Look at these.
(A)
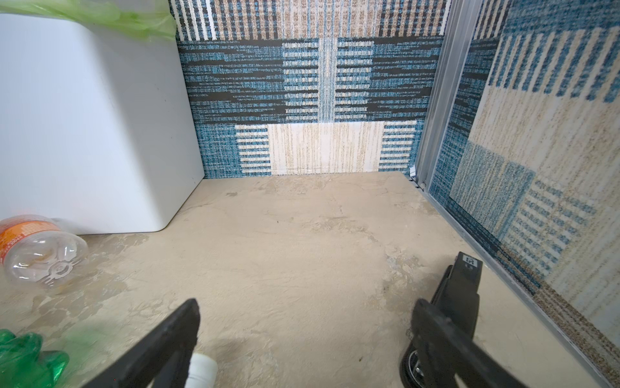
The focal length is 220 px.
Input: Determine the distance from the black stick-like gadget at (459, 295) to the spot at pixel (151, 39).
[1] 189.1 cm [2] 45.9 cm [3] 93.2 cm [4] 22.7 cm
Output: 2
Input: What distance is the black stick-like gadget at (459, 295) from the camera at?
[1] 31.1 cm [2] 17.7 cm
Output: 2
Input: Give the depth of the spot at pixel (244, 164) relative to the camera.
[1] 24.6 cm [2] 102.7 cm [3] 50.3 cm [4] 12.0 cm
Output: 3
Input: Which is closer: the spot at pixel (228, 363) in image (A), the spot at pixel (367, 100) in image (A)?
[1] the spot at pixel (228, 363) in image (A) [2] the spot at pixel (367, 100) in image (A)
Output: 1
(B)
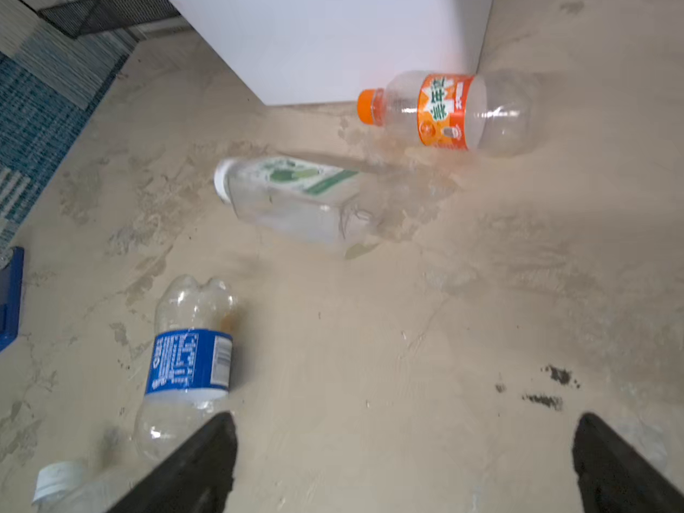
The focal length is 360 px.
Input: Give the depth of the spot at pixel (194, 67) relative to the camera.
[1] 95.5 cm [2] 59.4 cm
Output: 2
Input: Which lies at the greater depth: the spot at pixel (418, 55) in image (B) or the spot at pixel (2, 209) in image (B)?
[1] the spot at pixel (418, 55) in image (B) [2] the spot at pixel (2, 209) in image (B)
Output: 2
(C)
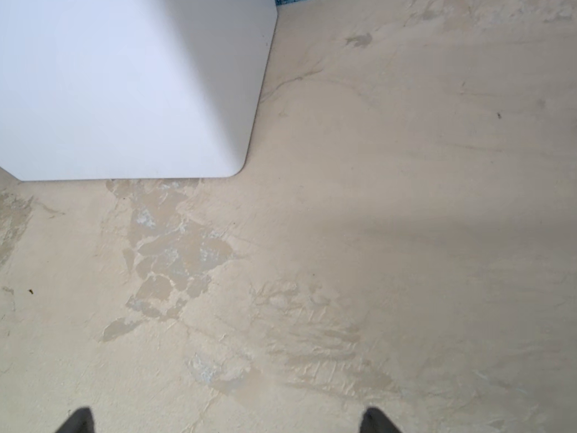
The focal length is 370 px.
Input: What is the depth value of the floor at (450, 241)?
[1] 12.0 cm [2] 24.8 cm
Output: 2
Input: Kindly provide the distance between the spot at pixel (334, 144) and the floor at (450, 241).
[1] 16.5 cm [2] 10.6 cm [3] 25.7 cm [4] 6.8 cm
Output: 2
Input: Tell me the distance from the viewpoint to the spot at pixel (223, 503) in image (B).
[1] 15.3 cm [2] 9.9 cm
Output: 2
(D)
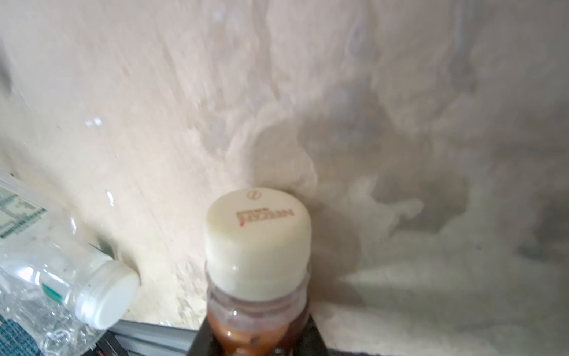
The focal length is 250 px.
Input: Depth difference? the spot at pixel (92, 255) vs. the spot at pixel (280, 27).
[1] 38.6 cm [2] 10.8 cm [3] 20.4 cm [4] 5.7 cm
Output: 2
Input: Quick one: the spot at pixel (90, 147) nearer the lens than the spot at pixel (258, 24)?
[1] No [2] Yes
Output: 1
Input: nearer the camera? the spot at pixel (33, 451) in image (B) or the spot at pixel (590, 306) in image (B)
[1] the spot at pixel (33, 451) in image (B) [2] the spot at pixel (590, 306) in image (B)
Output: 2
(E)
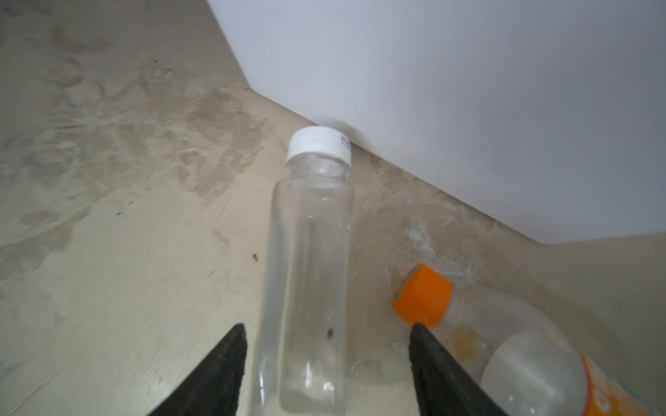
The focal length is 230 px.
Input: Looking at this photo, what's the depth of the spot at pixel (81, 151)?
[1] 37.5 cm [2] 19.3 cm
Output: 2
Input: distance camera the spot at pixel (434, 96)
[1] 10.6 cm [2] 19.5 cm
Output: 1
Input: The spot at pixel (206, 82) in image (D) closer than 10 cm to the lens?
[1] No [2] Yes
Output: 2
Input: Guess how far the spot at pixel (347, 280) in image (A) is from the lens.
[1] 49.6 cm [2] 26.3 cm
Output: 2
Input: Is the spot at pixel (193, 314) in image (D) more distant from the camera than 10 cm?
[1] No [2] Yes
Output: 2
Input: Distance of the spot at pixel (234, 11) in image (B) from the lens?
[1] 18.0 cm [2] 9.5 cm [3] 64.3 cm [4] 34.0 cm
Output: 4
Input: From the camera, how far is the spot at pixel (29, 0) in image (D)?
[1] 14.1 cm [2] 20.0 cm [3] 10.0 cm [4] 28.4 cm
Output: 3
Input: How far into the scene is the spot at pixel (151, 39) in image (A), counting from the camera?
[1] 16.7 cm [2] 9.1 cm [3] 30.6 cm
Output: 3
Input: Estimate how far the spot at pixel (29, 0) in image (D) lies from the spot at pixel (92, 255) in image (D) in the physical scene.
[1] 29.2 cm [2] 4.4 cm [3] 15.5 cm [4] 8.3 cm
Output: 3
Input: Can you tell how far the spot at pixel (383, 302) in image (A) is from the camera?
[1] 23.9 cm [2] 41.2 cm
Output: 1
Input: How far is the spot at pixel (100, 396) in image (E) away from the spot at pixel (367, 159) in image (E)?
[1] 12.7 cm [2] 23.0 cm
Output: 2
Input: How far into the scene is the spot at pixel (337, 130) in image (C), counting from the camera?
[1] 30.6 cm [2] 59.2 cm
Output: 1
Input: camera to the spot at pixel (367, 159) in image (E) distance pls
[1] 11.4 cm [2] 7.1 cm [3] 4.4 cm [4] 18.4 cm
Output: 4
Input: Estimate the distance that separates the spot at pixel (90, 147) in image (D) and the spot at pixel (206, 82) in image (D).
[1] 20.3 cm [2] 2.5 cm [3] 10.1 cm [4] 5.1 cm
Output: 3
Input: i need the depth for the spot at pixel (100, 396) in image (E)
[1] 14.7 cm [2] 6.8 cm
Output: 1
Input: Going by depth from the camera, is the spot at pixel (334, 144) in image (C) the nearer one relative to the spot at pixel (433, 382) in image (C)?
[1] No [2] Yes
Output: 1
